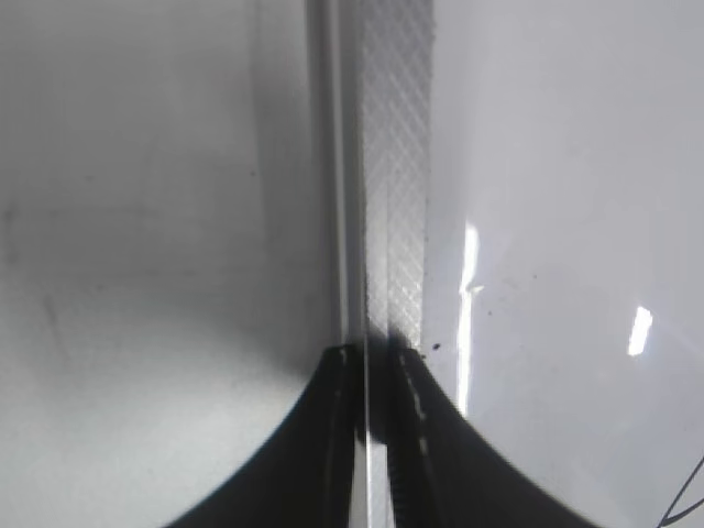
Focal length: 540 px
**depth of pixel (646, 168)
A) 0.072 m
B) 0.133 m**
B) 0.133 m

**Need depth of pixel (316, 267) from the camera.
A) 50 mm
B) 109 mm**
B) 109 mm

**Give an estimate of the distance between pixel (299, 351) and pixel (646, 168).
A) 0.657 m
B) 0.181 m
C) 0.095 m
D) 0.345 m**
C) 0.095 m

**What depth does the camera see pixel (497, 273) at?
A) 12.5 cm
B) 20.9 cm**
A) 12.5 cm

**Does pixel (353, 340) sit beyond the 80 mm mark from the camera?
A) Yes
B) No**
A) Yes

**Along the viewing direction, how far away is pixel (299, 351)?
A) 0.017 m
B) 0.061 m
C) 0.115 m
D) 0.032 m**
C) 0.115 m

